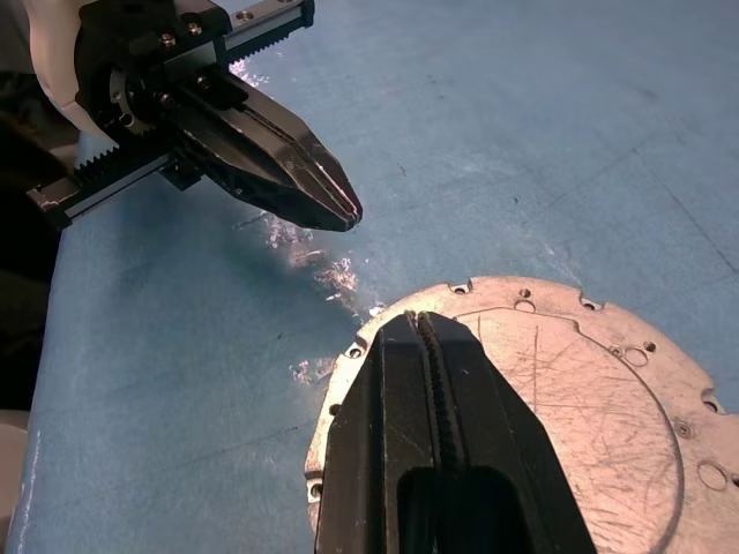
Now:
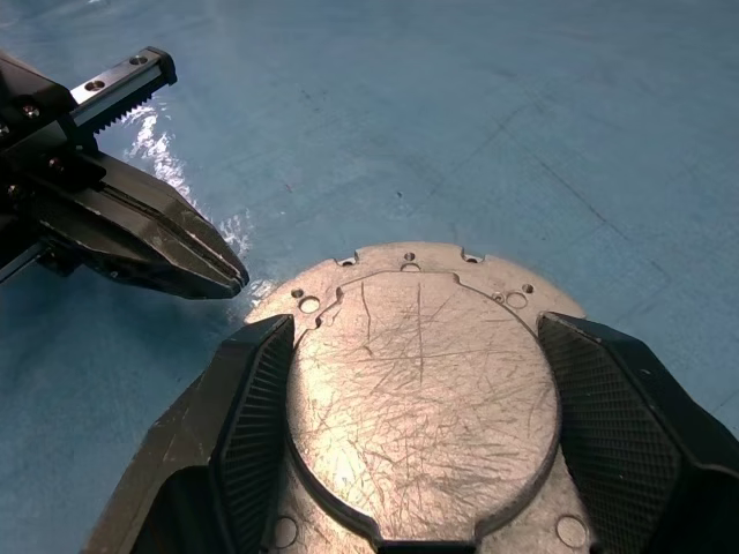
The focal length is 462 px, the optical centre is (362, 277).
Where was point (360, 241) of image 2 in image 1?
[471, 241]
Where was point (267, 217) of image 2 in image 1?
[380, 197]
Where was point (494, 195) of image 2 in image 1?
[616, 220]
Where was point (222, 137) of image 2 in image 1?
[343, 108]
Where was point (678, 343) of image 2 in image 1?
out of view
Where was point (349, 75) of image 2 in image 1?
[478, 66]
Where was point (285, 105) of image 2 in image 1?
[410, 86]
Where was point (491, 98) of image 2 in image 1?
[625, 116]
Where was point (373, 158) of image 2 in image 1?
[493, 157]
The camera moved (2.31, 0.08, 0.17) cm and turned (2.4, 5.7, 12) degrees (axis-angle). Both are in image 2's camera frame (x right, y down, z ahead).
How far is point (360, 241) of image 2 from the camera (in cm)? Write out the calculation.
In image 1: (471, 241)
Lens distortion: small
With the camera's turn undone = (471, 241) rotated by (-2.4, -5.7, -12) degrees = (416, 244)
Shift in x = 416 - 360 = 56 px
Pixels from centre = 416 - 362 = 54 px
Depth = (focal length · move right - pixels from centre · move ahead) / shift = (462 · 2.31 - 54 · 0.17) / 56 = (1067.22 - 9.18) / 56 = 1058.04 / 56 = 18.9 cm
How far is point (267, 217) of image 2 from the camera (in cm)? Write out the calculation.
In image 1: (380, 197)
Lens distortion: small
With the camera's turn undone = (380, 197) rotated by (-2.4, -5.7, -12) degrees = (319, 219)
Shift in x = 319 - 267 = 52 px
Pixels from centre = 319 - 362 = -43 px
Depth = (focal length · move right - pixels from centre · move ahead) / shift = (462 · 2.31 - (-43) · 0.17) / 52 = (1067.22 - (-7.31)) / 52 = 1074.53 / 52 = 20.7 cm
